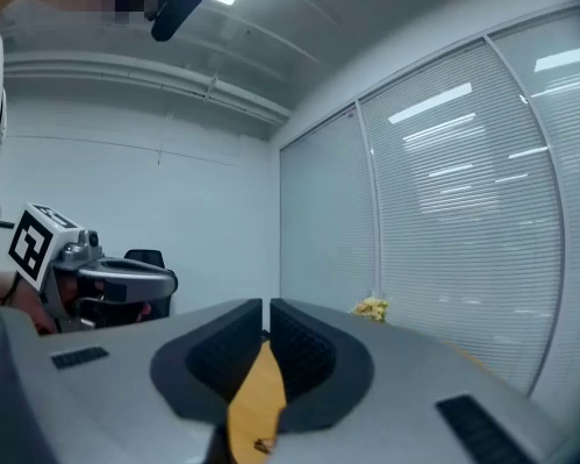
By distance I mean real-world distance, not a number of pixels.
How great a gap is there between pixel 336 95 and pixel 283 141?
0.840 meters

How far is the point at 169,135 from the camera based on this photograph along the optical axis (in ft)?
4.811

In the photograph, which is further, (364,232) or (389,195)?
(364,232)

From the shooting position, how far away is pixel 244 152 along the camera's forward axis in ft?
6.619

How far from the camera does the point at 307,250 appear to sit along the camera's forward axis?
167.4 cm

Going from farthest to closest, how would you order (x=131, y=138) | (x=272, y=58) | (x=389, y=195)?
(x=272, y=58) → (x=131, y=138) → (x=389, y=195)

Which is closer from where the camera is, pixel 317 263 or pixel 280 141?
pixel 317 263

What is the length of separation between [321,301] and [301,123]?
1.803 metres

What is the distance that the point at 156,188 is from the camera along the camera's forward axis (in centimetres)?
140.5

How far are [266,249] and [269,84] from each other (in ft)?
7.701

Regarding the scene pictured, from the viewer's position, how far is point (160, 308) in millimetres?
1126

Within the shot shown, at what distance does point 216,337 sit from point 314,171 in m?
1.688

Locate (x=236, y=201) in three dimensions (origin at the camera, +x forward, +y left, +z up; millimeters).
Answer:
(1913, 607, 342)

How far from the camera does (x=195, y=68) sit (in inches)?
56.34

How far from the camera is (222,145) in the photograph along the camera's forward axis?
184.7 centimetres

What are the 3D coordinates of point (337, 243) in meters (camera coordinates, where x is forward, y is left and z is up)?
(1.413, -0.382, -0.096)

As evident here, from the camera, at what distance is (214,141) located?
1787mm

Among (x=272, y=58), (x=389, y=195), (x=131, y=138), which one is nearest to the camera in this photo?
(x=389, y=195)

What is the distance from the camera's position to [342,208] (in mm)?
1377

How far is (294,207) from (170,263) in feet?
4.549

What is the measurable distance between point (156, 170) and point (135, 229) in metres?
0.641

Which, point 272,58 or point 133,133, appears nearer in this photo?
point 133,133

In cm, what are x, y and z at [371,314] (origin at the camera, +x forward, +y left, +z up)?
(54.2, -26.9, -27.1)
